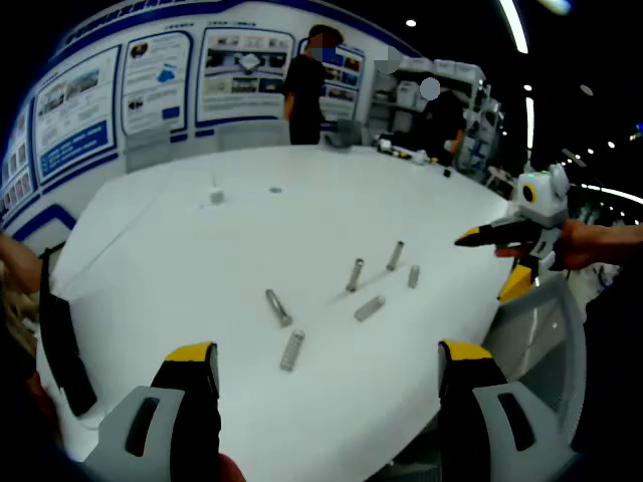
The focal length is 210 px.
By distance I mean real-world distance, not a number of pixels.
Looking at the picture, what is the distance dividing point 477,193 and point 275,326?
4.435 feet

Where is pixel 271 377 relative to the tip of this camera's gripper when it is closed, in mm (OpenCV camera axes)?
(-63, 88, 85)

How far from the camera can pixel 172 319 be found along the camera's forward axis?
22.5 cm

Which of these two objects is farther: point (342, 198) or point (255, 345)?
point (342, 198)

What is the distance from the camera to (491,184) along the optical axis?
13.305 feet

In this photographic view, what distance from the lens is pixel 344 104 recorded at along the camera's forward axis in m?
2.30

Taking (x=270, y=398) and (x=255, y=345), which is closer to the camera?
(x=270, y=398)

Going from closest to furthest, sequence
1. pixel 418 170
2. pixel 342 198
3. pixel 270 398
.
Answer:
pixel 270 398 < pixel 342 198 < pixel 418 170

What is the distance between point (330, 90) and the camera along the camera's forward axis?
207.0cm

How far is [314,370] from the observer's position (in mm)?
216

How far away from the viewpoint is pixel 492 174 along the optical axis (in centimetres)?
387.4

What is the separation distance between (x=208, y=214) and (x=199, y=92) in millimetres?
1831

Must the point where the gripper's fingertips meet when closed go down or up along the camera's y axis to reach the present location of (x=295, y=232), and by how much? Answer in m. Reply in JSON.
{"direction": "up", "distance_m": 0.085}

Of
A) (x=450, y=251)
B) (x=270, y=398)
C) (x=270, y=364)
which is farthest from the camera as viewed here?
(x=450, y=251)

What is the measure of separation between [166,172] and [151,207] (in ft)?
1.10

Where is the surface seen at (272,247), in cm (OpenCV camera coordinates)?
(-9.5, 0.3, 38.0)

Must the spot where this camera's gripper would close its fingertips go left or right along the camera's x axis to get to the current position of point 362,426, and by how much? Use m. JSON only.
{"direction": "right", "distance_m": 0.036}

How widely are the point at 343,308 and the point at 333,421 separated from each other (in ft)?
0.52

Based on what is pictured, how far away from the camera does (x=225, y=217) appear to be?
43.8cm

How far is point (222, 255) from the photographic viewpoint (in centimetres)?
34.2

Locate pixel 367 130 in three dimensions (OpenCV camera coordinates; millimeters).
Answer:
(317, -870, 1415)

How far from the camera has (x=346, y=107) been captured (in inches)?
92.16

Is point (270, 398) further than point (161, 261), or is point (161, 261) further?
point (161, 261)

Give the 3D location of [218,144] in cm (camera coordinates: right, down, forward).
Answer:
(-53.9, -51.5, 89.7)

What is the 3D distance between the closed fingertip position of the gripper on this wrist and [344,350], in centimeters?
14.5

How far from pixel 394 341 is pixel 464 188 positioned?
119.6 centimetres

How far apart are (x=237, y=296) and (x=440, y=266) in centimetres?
39.0
